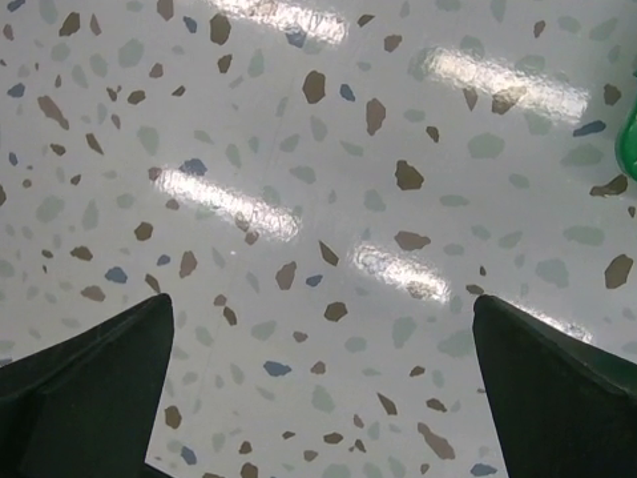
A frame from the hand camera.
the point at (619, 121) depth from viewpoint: 273 millimetres
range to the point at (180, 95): 341 millimetres
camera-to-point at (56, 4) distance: 354 millimetres
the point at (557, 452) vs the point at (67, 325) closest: the point at (557, 452)
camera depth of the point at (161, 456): 399 millimetres
